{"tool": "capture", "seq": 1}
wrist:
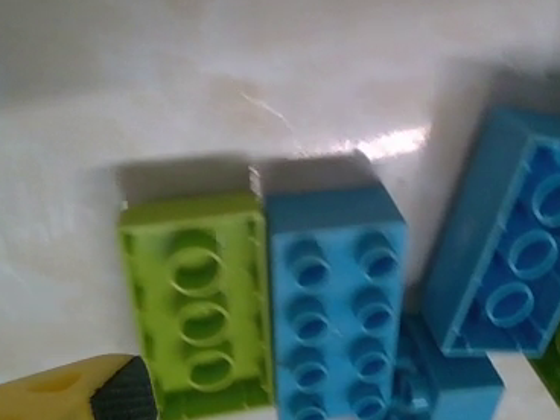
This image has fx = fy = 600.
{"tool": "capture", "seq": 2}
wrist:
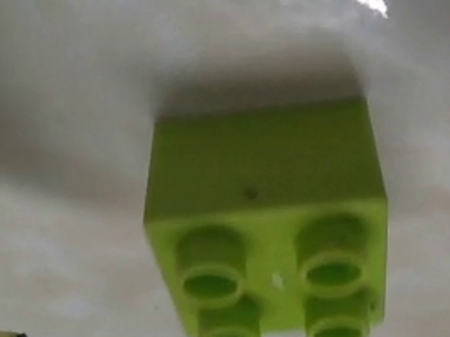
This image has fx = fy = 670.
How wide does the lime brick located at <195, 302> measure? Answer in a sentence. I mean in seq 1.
Measured across, the lime brick located at <195, 302> comes to 3.1 centimetres.
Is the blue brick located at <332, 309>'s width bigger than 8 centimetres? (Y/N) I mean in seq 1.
N.
